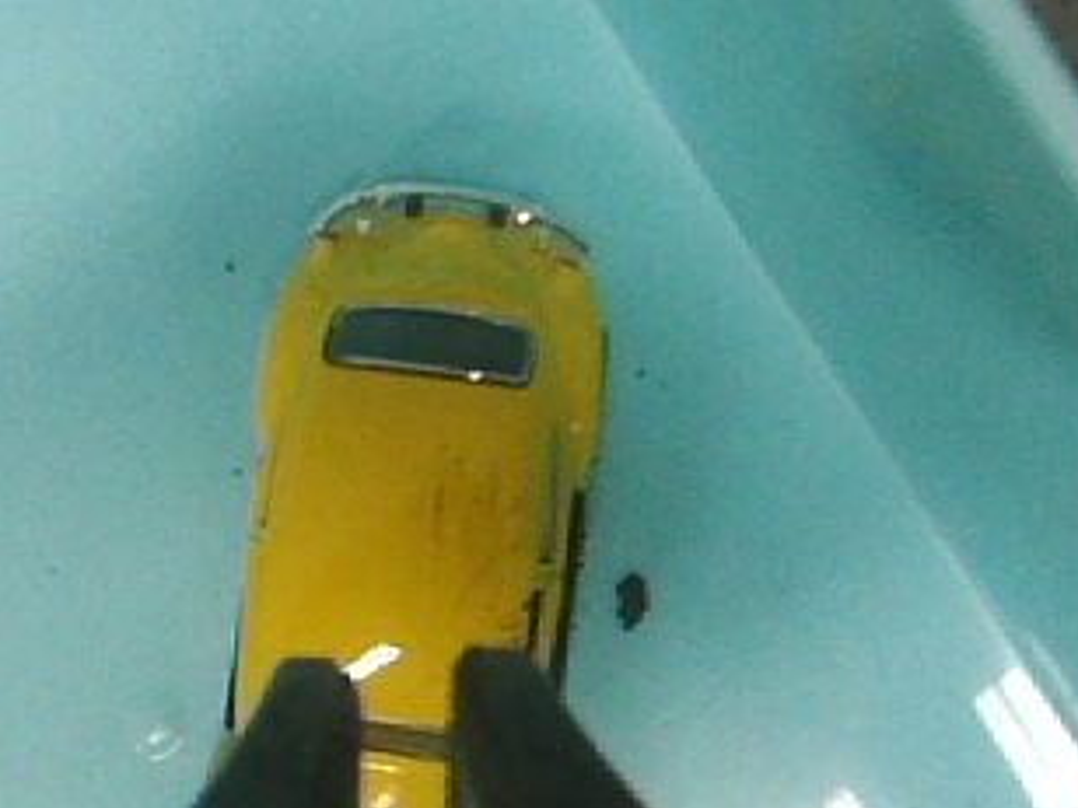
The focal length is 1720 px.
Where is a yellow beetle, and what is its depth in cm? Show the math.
Location: (432, 383)
Endpoints: (246, 584), (563, 615)
Size in pixels = √((563 - 246)² + (615 - 584)²) = 319 px
True size ≈ 3.9 cm
Distance = focal length × true size / size in pixels = 1720 × 3.9 / 319 = 21.0 cm
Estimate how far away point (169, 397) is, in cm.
24.7
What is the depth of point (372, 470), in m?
0.210
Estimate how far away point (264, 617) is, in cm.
21.0
